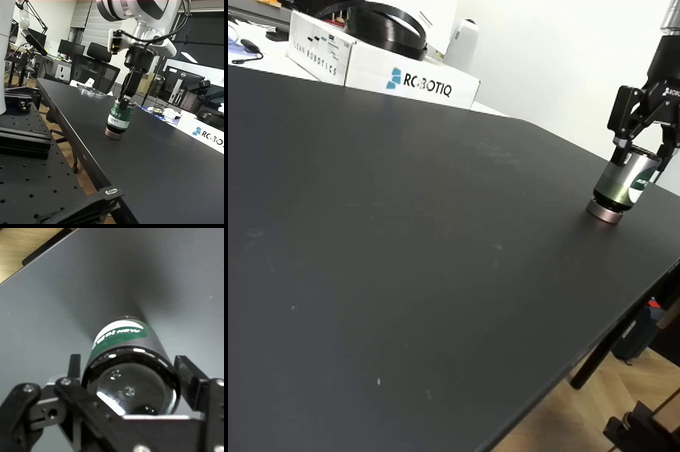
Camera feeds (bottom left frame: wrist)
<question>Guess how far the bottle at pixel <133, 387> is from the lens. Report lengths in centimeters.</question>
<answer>roughly 14.3 centimeters</answer>
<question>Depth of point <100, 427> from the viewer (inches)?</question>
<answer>roughly 3.2 inches</answer>
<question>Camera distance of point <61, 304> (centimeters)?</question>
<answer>roughly 24.8 centimeters</answer>
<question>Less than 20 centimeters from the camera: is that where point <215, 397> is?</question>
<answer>yep</answer>
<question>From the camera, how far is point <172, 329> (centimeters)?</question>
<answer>roughly 25.4 centimeters</answer>
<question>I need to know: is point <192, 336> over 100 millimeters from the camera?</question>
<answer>yep</answer>
